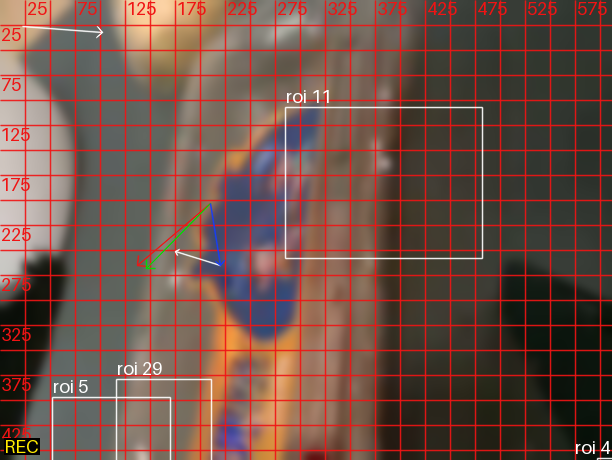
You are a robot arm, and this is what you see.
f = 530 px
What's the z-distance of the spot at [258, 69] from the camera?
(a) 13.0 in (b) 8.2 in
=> (b) 8.2 in
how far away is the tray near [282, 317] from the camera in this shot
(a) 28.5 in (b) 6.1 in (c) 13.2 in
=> (b) 6.1 in
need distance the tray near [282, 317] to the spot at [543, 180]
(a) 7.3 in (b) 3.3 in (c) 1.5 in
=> (b) 3.3 in
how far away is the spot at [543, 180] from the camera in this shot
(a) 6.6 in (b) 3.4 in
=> (a) 6.6 in
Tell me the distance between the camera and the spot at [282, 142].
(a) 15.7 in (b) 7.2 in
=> (b) 7.2 in
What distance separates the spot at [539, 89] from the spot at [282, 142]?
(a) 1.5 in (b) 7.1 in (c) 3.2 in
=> (c) 3.2 in
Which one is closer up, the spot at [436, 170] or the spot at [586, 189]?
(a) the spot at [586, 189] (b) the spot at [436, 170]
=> (a) the spot at [586, 189]
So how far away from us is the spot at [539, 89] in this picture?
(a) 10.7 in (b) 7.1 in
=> (b) 7.1 in
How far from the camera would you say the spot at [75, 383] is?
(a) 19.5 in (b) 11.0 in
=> (b) 11.0 in
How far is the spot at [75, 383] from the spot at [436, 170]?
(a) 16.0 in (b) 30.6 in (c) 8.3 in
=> (c) 8.3 in
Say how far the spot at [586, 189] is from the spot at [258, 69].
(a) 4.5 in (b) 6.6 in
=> (a) 4.5 in
